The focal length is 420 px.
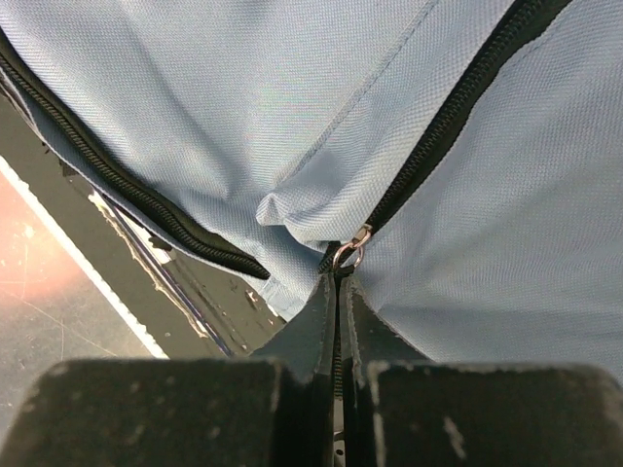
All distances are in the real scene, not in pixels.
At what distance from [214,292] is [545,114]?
0.252 m

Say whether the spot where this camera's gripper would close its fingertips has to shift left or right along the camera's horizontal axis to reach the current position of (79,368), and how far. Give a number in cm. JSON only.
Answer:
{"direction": "left", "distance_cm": 2.8}

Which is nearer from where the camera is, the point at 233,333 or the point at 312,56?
the point at 312,56

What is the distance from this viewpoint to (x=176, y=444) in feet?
0.100

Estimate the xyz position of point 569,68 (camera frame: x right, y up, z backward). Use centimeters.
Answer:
(7.6, 4.8, -11.7)

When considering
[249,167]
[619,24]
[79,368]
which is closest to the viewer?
[79,368]

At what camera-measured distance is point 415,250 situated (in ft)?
0.494

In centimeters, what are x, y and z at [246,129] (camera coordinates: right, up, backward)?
(-2.5, 4.0, -16.5)

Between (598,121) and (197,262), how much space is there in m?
0.258

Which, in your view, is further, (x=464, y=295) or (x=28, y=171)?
(x=28, y=171)

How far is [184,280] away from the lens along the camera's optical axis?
0.319 meters

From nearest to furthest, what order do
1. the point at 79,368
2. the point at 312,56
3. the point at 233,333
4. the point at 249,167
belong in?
the point at 79,368
the point at 312,56
the point at 249,167
the point at 233,333

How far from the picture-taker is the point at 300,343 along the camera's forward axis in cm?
8.5

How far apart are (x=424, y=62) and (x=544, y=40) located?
35 millimetres

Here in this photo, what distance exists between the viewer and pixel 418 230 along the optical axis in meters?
0.146

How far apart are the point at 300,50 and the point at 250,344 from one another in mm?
233

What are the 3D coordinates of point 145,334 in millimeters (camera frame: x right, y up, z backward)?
(-134, -82, -352)

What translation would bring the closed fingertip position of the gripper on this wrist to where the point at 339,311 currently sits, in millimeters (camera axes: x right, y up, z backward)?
(-3, -3, 40)

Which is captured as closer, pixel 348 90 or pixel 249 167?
pixel 348 90

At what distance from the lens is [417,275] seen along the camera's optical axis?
0.513 ft

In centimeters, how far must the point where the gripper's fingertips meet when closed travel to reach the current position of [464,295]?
5.0

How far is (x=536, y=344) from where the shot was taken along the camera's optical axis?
157 mm

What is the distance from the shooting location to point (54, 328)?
15.32 inches

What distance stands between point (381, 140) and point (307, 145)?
3.5cm

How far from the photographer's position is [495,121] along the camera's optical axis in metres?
0.130

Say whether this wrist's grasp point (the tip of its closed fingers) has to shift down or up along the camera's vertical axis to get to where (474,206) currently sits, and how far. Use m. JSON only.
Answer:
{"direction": "up", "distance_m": 0.027}

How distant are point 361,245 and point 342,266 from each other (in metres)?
0.010
